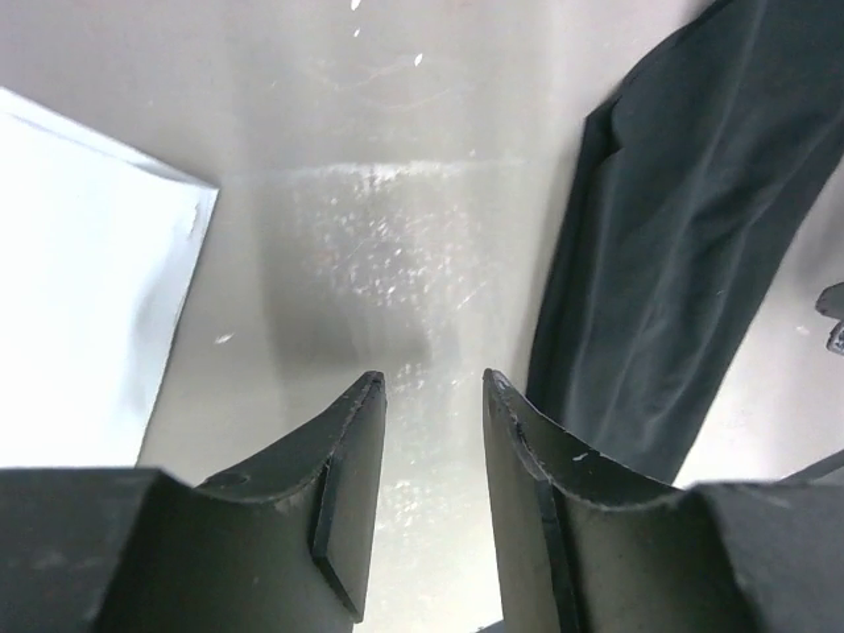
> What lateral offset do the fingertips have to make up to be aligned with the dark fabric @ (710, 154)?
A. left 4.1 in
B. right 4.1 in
B
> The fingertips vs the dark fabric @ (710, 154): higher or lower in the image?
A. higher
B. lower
B
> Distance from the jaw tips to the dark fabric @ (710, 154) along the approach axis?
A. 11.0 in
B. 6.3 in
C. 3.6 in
C
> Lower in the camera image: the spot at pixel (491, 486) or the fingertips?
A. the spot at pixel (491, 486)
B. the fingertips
A
